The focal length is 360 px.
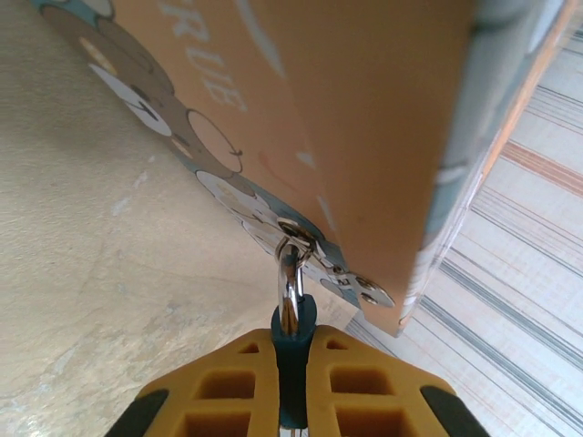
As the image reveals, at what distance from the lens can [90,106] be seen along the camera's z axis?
0.097m

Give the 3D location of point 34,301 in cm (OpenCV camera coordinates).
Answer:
(-8.8, 2.9, 12.2)

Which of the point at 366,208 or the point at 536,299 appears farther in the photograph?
the point at 536,299

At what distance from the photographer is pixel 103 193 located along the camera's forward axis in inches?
4.59

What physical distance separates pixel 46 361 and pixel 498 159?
2.230 ft

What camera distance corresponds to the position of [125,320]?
0.164 meters

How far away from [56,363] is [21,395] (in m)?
0.016

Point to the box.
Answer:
(364, 127)

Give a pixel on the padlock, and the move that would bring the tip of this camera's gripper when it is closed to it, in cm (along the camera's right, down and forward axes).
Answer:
(293, 320), offset (-0.1, -1.0, -0.8)

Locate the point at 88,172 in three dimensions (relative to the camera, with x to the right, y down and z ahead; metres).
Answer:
(-0.061, -0.014, 0.109)

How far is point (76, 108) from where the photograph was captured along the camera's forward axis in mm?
95

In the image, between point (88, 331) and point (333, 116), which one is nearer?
point (333, 116)

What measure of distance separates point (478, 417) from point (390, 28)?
0.686m

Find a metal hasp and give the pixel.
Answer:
[340,272]

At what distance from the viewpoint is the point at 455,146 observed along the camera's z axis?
0.151ft

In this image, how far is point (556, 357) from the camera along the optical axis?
0.533m

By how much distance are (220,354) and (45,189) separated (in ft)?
0.235

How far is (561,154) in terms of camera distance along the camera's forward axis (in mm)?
579

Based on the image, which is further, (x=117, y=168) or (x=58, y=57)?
(x=117, y=168)

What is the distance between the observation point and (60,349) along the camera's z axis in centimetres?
14.4
